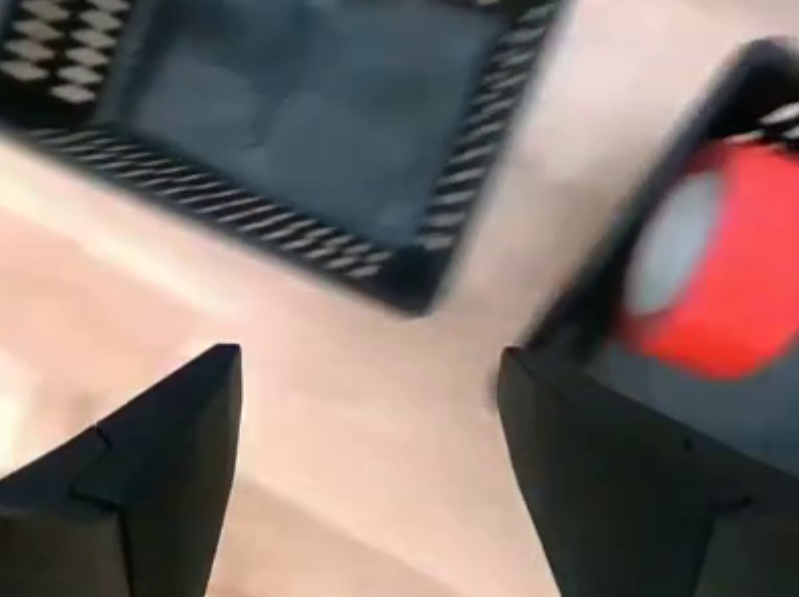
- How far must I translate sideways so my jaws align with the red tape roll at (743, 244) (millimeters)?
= right 93
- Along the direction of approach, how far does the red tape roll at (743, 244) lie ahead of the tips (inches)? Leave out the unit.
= 2.1
